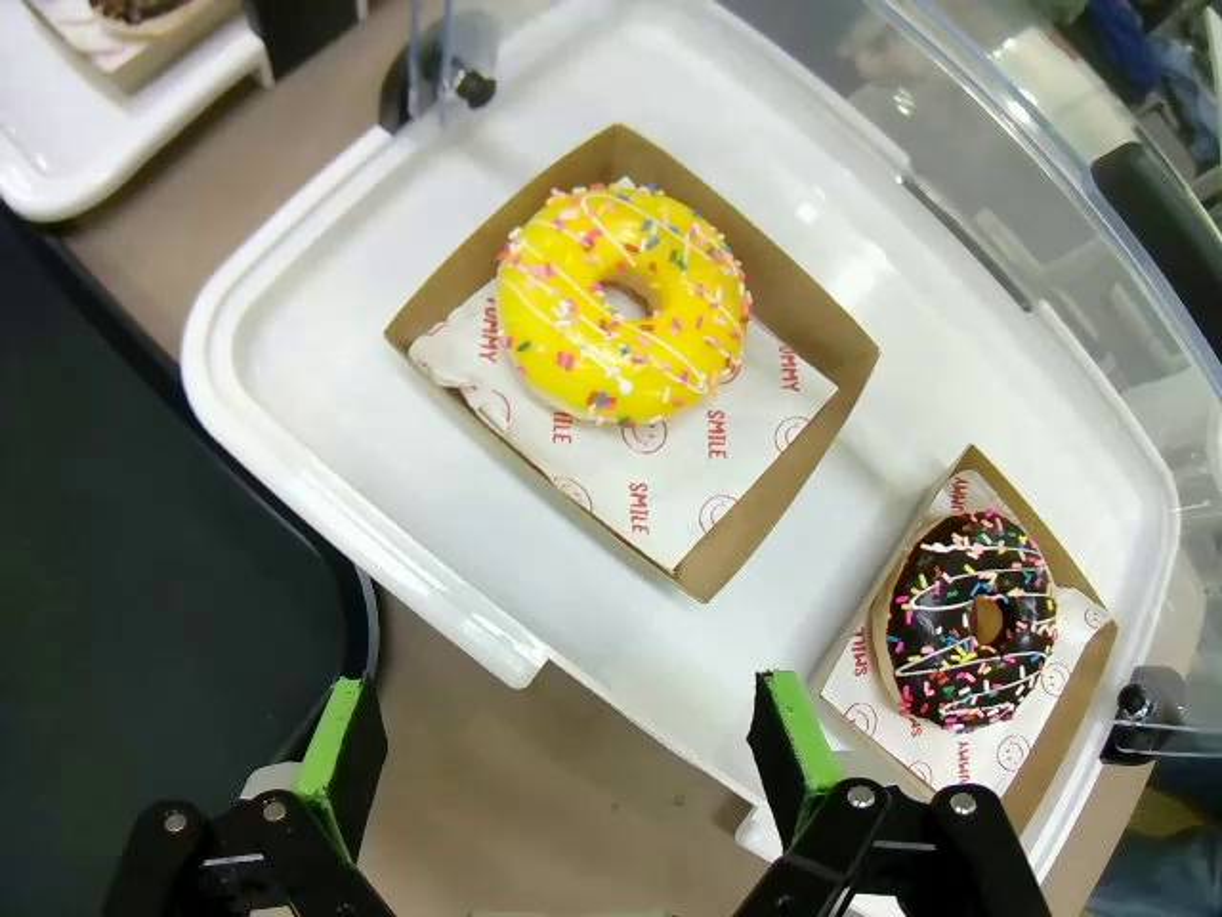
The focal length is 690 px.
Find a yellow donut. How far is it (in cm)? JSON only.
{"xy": [608, 367], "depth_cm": 22.1}
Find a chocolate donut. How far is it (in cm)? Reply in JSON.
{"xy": [965, 667], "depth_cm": 23.7}
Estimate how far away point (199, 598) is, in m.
0.216
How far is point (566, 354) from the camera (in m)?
0.220
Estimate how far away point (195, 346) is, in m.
0.206
